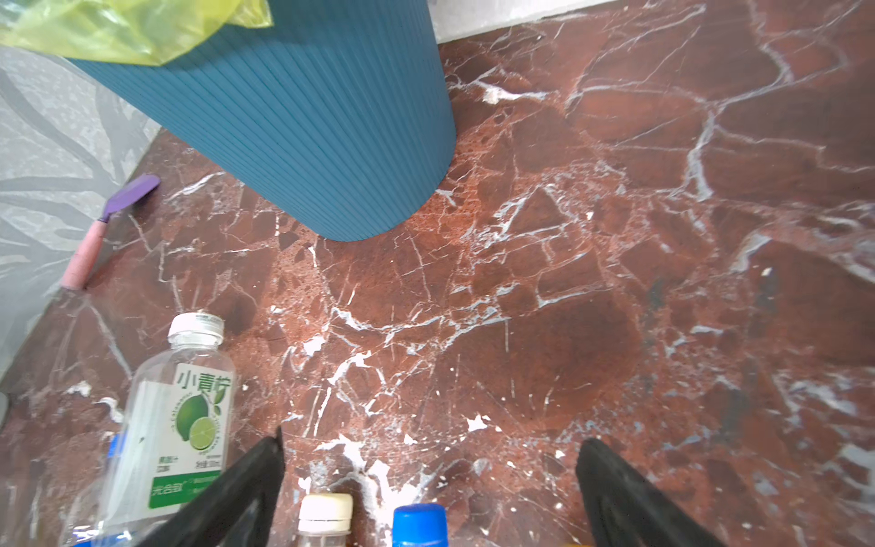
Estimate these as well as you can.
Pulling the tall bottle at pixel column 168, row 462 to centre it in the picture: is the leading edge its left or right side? Right
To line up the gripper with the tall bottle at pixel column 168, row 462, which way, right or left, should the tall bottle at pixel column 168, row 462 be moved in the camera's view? Right
